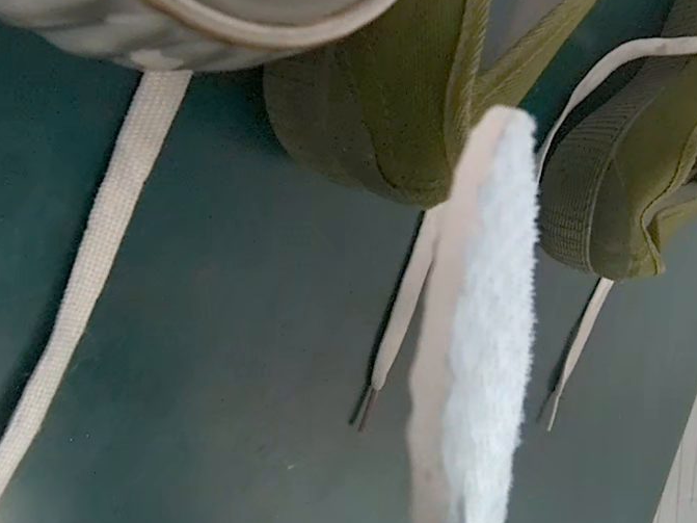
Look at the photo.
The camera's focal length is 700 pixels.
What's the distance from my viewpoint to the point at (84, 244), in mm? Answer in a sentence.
The point at (84, 244) lies at roughly 186 mm from the camera.
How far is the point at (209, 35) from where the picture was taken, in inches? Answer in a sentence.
The distance between the lens and the point at (209, 35) is 4.2 in.
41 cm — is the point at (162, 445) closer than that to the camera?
Yes.
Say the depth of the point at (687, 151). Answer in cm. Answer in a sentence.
The camera sees the point at (687, 151) at a depth of 29.8 cm.
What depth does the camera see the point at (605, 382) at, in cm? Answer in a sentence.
The point at (605, 382) is at a depth of 47.5 cm.
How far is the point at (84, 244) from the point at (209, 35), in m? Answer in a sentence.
The point at (84, 244) and the point at (209, 35) sit about 0.095 m from each other.
